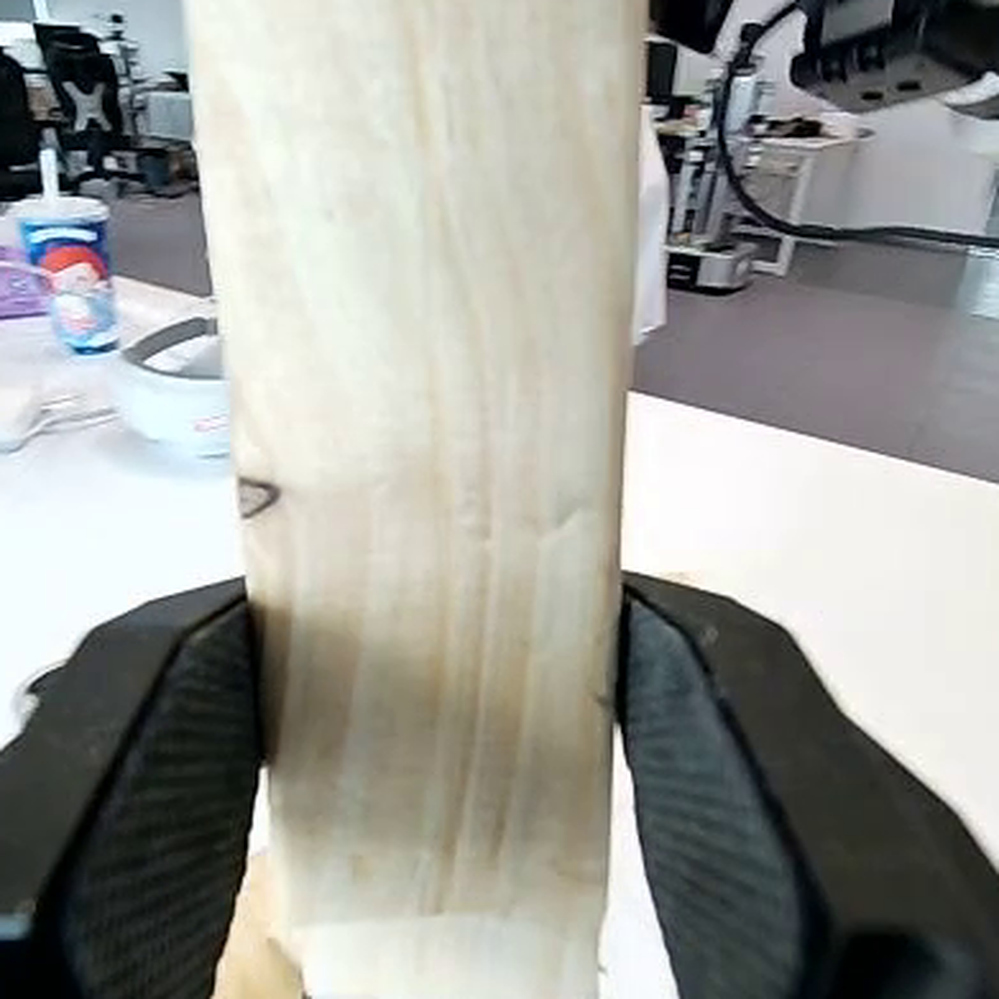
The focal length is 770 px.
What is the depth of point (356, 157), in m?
0.074
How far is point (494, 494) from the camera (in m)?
0.082
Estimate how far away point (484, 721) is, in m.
0.086
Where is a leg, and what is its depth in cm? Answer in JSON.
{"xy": [430, 435], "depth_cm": 8.0}
